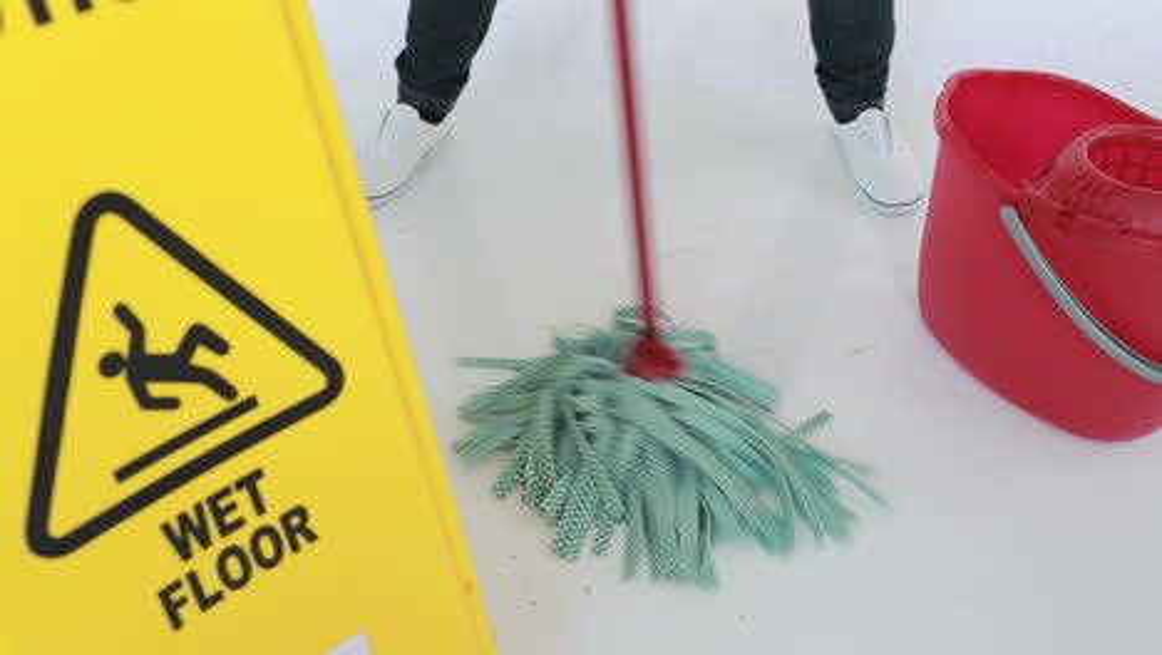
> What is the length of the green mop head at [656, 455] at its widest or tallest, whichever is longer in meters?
I'd guess 0.41m.
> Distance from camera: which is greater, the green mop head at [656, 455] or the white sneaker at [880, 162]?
The white sneaker is further.
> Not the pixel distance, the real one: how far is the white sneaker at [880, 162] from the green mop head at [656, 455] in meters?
Close to 0.62m.
